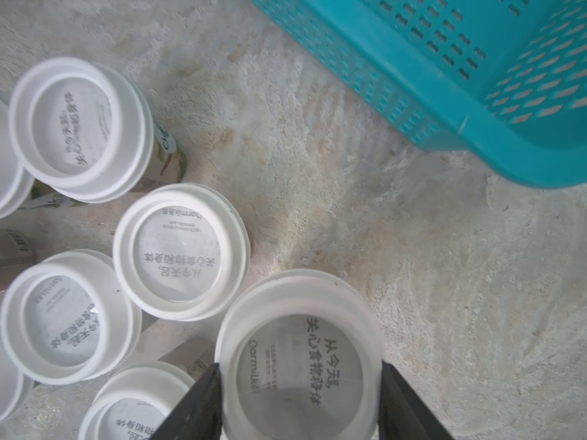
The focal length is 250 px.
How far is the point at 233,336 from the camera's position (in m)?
0.091

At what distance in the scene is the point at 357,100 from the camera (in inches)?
7.83

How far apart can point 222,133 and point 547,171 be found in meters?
0.201

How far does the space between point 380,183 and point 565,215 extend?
0.143 metres

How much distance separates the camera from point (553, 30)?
0.532 feet

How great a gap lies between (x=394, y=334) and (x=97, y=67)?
25.4 centimetres

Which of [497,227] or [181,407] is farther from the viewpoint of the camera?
[497,227]

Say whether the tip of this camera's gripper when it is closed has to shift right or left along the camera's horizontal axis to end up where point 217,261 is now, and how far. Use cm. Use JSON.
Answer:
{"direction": "left", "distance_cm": 4.5}

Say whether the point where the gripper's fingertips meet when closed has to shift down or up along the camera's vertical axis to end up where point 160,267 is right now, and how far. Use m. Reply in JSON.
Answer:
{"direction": "up", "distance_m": 0.030}

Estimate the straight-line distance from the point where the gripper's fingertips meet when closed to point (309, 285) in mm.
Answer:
31

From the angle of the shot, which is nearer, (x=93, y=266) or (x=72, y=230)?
(x=93, y=266)

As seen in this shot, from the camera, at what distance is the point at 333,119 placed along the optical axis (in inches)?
7.90

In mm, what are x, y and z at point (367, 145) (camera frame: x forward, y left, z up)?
(199, -60, 55)

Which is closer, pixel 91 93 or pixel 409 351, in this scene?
pixel 91 93

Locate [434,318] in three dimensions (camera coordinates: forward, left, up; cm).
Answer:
(19.3, -11.4, -7.5)

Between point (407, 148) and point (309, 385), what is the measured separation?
0.174 metres

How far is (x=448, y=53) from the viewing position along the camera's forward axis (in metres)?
0.191

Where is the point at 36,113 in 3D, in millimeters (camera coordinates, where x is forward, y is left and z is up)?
(140, 139, 54)

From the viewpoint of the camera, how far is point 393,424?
0.074 metres

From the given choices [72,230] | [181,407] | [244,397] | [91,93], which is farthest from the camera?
[72,230]

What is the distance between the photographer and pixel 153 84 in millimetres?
217

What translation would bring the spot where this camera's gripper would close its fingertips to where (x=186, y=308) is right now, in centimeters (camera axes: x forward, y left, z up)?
(4.0, 6.0, 1.0)

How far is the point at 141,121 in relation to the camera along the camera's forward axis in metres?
0.141

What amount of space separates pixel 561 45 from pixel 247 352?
230mm

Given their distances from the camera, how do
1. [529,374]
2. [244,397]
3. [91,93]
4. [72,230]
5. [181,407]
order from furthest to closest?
[72,230]
[529,374]
[91,93]
[244,397]
[181,407]

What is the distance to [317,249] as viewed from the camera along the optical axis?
20.2 centimetres

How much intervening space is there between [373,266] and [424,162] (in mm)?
87
